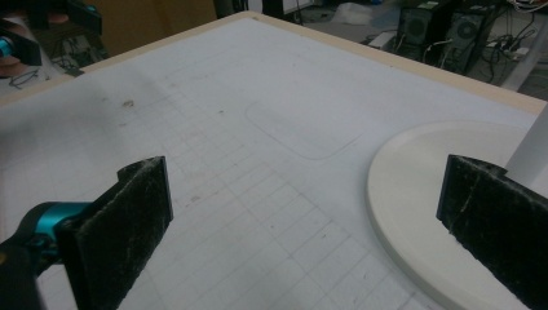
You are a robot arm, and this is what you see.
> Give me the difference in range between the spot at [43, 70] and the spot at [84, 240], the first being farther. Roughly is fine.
Roughly 178 cm farther from the camera.
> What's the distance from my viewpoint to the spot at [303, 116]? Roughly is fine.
35 cm.
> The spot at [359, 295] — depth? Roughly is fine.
Close to 20 cm.
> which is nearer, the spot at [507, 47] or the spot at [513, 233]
Going with the spot at [513, 233].
